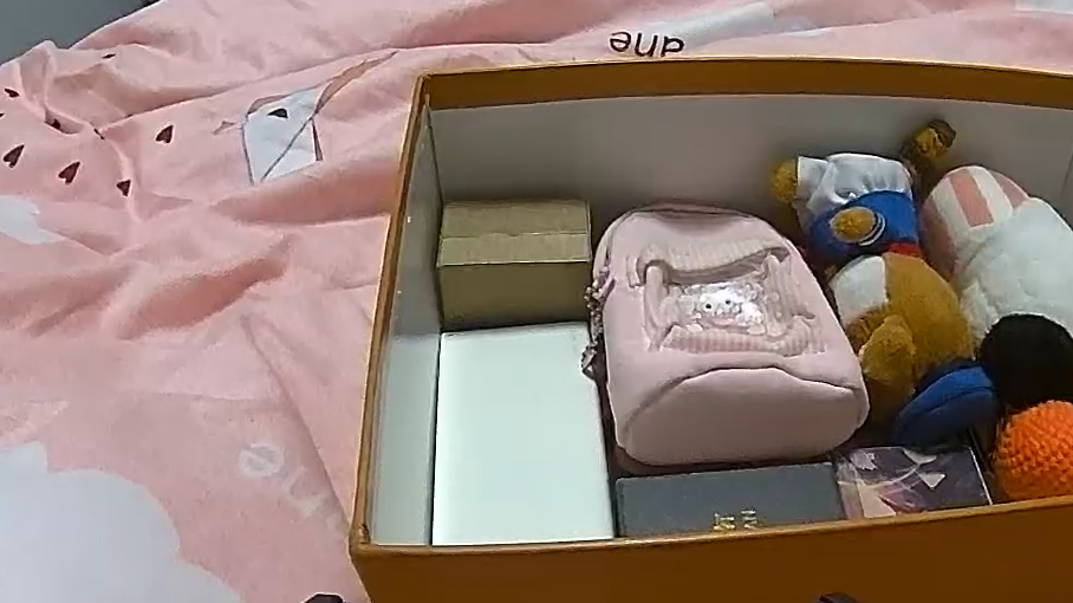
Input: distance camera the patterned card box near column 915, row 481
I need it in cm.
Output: Looks like 30 cm.
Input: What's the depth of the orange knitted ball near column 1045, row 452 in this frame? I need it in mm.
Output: About 285 mm.
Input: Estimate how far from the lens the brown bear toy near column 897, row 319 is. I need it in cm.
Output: Roughly 30 cm from the viewpoint.
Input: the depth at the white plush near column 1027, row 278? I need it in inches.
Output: About 12 in.
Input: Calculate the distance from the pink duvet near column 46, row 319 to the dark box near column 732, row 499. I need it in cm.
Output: Roughly 28 cm.
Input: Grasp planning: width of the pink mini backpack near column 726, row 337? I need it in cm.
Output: That'd be about 9 cm.
